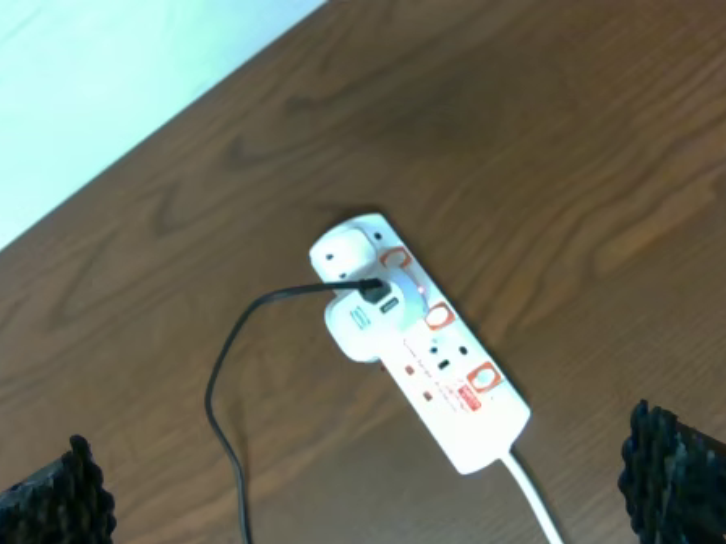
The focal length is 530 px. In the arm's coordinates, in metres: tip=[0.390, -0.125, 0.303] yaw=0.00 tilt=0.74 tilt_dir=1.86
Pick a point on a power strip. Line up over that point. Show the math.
Power strip: at (396, 324)
Spot straight below the gripper: (449, 448)
Error right in the image ≈ -0.031 m
Error up in the image ≈ 0.082 m
Image right, in the arm's axes = (cos(yaw), sin(yaw)) = (cos(0.00), sin(0.00)) = (1.000, 0.000)
Image up, in the arm's axes = (-sin(yaw), cos(yaw)) = (0.000, 1.000)
Move = error right * image right + error up * image up = -0.031 * (1.000, 0.000) + 0.082 * (0.000, 1.000) = (-0.031, 0.082) m
Goal = tip + move = (0.390, -0.125) + (-0.031, 0.082) = (0.359, -0.043) m
Distance to move = sqrt((-0.031)^2 + 0.082^2) = 0.088 m
Lined up to begin with (within 0.02 m)? 0.088 >= 0.02, so no
